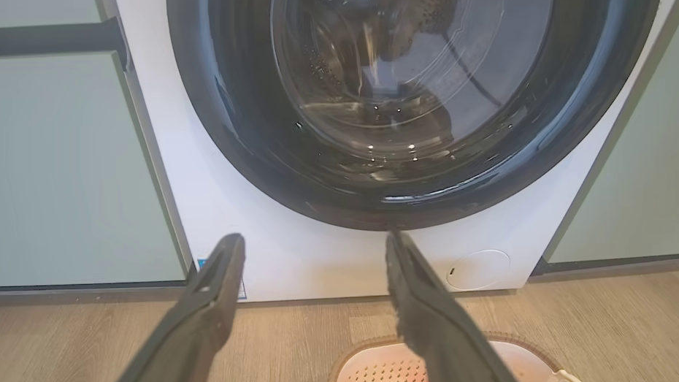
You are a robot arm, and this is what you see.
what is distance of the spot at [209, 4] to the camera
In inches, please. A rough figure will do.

Somewhere near 13 inches.

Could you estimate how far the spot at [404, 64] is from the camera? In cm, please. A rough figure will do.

44 centimetres or so.

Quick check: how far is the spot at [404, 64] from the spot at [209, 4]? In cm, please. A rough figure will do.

About 23 centimetres apart.

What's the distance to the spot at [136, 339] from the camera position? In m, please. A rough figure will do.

Roughly 0.61 metres.

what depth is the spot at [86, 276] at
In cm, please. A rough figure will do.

The camera is 58 centimetres from the spot at [86, 276].

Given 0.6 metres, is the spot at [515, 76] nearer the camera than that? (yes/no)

Yes.

